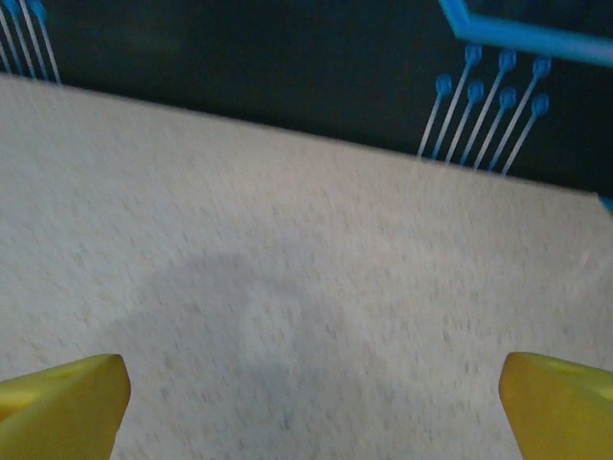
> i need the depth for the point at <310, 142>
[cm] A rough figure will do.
roughly 47 cm
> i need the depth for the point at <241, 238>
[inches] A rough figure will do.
roughly 13 in
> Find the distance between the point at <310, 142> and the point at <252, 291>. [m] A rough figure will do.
roughly 0.24 m
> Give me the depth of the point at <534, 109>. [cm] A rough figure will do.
roughly 43 cm
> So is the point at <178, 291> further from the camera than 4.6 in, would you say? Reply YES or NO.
YES
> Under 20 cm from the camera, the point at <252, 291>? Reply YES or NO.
NO
